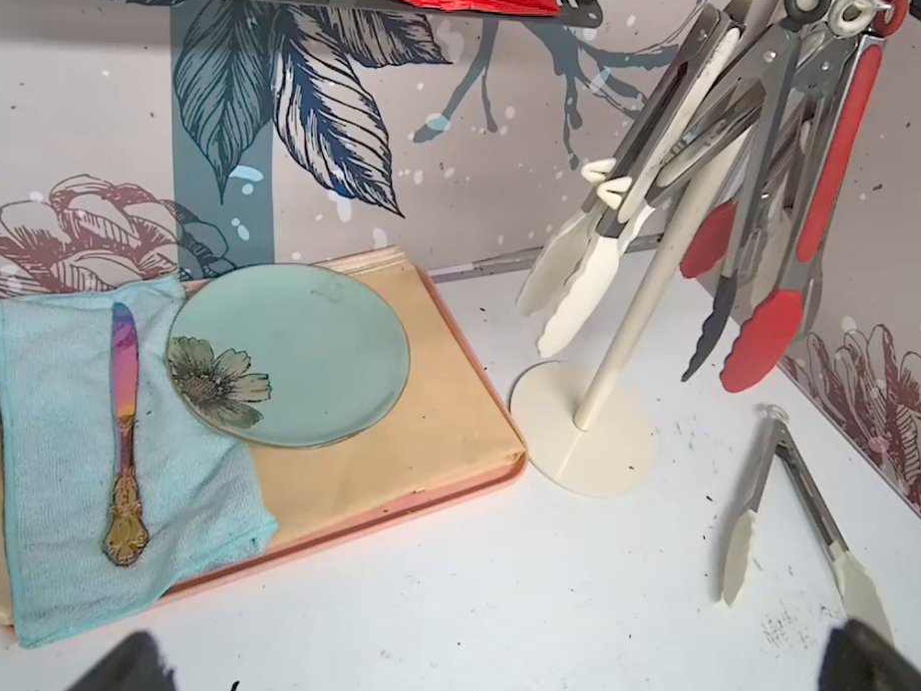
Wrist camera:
Question: Counting pixel columns from the left edge, does the green plate at (285, 338) come before the middle column? Return JSON.
Answer: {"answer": "yes"}

Question: To tow the blue cloth at (205, 518) toward the nearer side edge of the picture, do you pull it right? Return JSON.
Answer: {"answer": "no"}

Question: To slide the blue cloth at (205, 518) toward the centre of the photo, which side of it should I push, left or right? Return JSON.
Answer: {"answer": "left"}

